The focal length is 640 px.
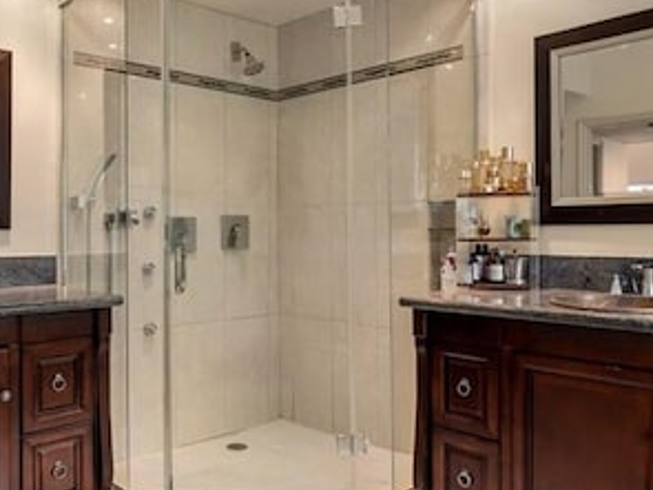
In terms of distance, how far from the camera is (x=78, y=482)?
2285mm

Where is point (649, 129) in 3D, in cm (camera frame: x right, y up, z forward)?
(115, 41, 238)

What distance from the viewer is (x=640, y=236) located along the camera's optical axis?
2.39 metres

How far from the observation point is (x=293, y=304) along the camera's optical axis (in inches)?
132

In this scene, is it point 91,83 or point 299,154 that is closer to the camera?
point 91,83

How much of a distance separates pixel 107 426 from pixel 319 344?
1184mm

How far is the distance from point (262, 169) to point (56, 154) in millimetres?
1043

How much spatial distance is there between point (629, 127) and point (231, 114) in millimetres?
1827

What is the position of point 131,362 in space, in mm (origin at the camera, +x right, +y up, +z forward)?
(-828, -494, 2635)

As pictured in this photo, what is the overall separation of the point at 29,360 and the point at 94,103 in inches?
47.6

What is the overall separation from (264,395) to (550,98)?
2009mm

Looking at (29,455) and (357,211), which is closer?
(29,455)

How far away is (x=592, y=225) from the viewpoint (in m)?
2.51

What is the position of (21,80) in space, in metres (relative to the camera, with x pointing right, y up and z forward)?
(-1.33, 0.71, 2.67)

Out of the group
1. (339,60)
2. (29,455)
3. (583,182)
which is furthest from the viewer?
(339,60)

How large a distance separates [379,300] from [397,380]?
36 cm

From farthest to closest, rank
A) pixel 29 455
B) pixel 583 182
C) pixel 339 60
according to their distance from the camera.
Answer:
pixel 339 60 > pixel 583 182 > pixel 29 455

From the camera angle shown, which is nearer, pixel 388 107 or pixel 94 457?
pixel 94 457

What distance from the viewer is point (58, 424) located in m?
2.23

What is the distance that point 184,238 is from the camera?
305 cm

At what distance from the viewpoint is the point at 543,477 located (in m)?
2.04

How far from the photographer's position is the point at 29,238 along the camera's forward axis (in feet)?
8.84

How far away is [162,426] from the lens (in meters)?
2.66
